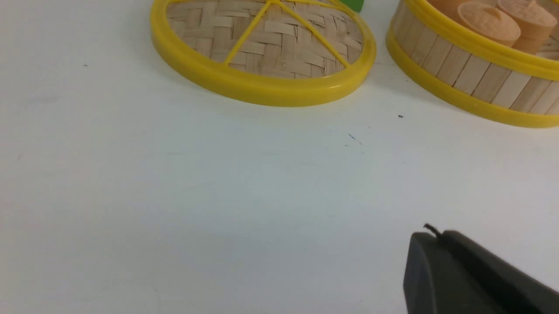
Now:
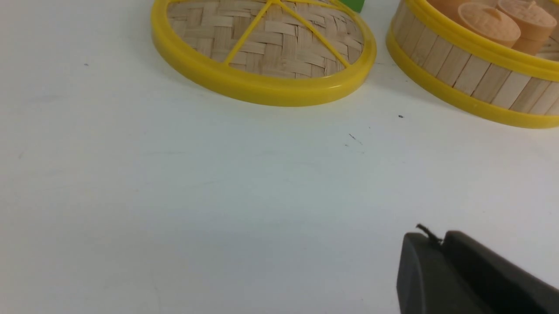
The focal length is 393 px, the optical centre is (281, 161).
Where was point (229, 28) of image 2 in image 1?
[228, 28]
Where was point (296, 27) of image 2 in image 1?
[295, 27]
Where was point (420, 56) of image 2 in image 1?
[420, 56]
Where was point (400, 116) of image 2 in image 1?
[400, 116]
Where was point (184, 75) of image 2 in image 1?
[184, 76]
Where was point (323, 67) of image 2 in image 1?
[323, 67]
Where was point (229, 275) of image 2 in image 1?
[229, 276]
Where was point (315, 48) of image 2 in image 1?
[315, 48]
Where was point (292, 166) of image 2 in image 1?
[292, 167]
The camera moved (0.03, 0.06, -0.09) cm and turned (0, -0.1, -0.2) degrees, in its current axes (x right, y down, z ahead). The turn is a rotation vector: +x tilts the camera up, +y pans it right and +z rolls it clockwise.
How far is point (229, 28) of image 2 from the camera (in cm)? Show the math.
Match in image 1: (228, 28)
Lens distortion: small
With the camera's turn undone = (228, 28) rotated by (0, 0.1, 0.2) degrees = (229, 28)
Parallax in x = 229 − 229 = 0 px, too small to triangulate
Depth ≈ 33.5 cm
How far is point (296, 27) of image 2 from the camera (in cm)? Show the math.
Match in image 1: (295, 27)
Lens distortion: small
With the camera's turn undone = (295, 27) rotated by (0, 0.1, 0.2) degrees = (296, 27)
Parallax in x = 296 − 296 = 0 px, too small to triangulate
Depth ≈ 34.9 cm
